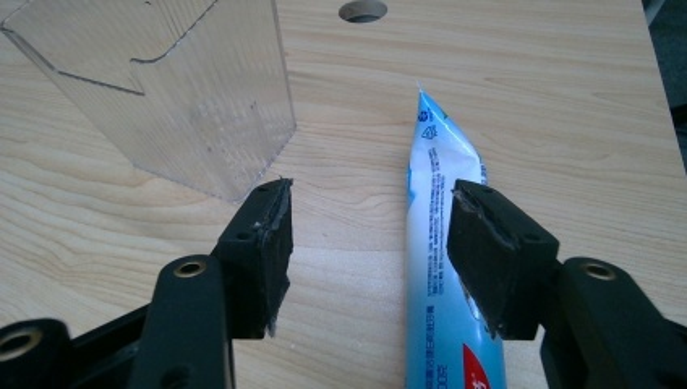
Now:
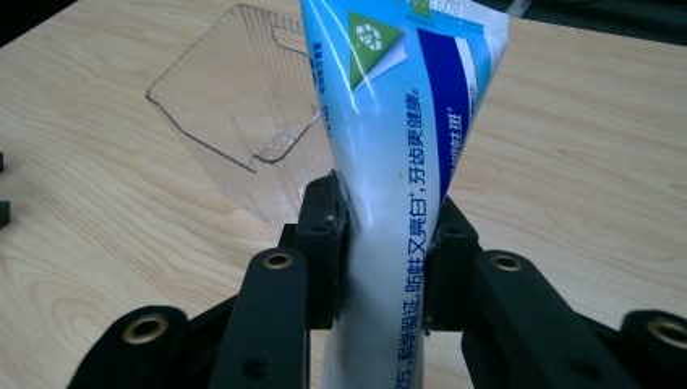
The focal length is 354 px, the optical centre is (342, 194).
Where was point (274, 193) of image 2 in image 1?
[174, 123]
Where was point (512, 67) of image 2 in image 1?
[431, 16]
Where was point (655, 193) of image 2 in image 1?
[581, 103]
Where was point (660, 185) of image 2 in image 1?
[584, 96]
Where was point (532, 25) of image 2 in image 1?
out of view
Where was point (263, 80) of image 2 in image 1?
[164, 32]
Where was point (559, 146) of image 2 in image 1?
[486, 75]
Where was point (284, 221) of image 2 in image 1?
[199, 171]
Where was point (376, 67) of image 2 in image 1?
out of view
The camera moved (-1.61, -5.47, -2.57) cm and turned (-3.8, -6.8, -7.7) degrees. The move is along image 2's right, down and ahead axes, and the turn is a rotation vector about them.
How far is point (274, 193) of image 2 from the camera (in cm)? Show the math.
In image 1: (174, 123)
Lens distortion: small
Without the rotation = (174, 123) rotated by (3.8, 6.8, 7.7) degrees = (232, 83)
Parallax in y = 83 − 193 = -110 px
Pixels from centre = 83 − 194 = -111 px
Depth = (focal length × move down − pixels from centre × move ahead) ÷ parallax = (354 × (-5.47) − (-111) × (-2.57)) ÷ (-110) = (-1936.38 − 285.27) ÷ (-110) = -2221.65 ÷ (-110) = 20.2 cm
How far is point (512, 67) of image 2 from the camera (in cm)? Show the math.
In image 1: (431, 16)
Lens distortion: small
Without the rotation = (431, 16) rotated by (3.8, 6.8, 7.7) degrees = (508, -5)
Parallax in y = -5 − 67 = -72 px
Pixels from centre = -5 − 194 = -199 px
Depth = (focal length × move down − pixels from centre × move ahead) ÷ parallax = (354 × (-5.47) − (-199) × (-2.57)) ÷ (-72) = (-1936.38 − 511.43) ÷ (-72) = -2447.81 ÷ (-72) = 34.0 cm
